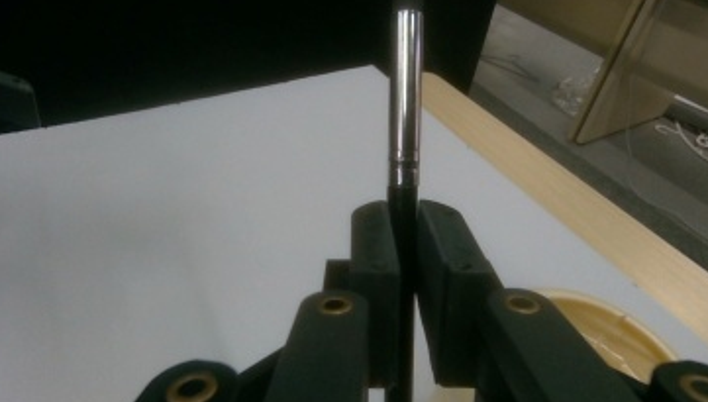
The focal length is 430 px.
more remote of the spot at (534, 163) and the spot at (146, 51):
the spot at (146, 51)
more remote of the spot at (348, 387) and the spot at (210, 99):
the spot at (210, 99)
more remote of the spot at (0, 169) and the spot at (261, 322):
the spot at (0, 169)
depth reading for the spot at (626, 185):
1467 millimeters
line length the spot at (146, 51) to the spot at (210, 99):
310 millimeters
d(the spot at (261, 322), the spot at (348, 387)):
239 millimeters
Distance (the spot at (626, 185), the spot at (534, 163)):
1265 millimeters
